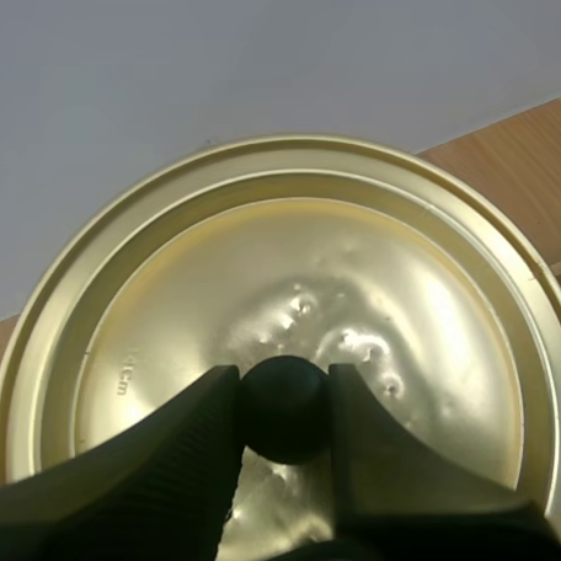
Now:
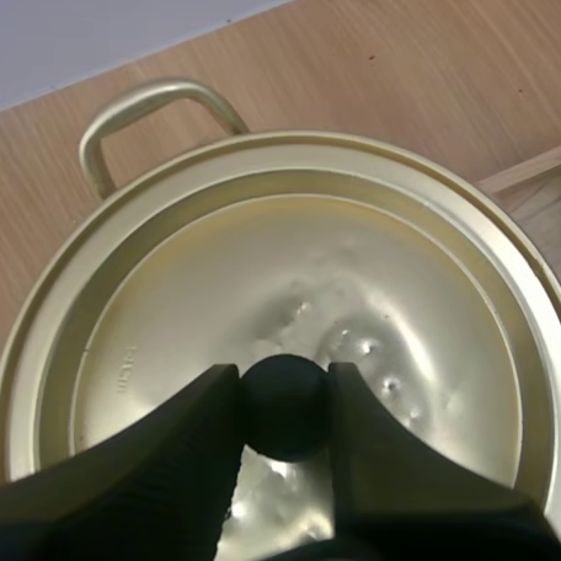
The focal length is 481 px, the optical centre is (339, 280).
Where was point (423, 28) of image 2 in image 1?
[468, 183]
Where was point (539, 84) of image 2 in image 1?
[552, 218]
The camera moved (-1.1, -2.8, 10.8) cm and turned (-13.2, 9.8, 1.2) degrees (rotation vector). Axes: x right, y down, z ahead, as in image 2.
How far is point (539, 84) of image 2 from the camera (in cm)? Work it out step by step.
Match in image 1: (552, 218)
Lens distortion: small
Corrected for the turn = (552, 218) rotated by (13.2, -9.8, -1.2) degrees = (466, 103)
Disparity in x = 466 - 539 = -73 px
Pixels from centre = 466 - 339 = 127 px
Depth = (focal length * move right - pixels from centre * move ahead) / disparity = (481 * (-1.1) - 127 * 10.8) / (-73) = (-529.1 - 1371.6) / (-73) = -1900.7 / (-73) = 26.0 cm
